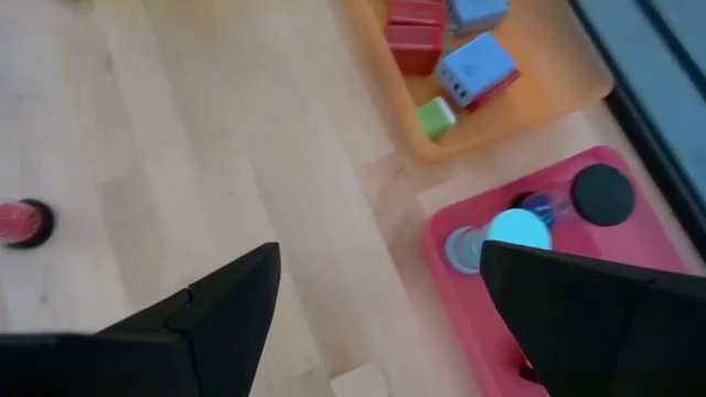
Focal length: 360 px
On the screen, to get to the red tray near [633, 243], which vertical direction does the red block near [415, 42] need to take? Down.
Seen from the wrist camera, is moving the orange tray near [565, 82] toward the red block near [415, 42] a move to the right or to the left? Left.
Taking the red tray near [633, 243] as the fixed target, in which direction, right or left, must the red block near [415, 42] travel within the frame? Right.
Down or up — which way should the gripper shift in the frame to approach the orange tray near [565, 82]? Up.
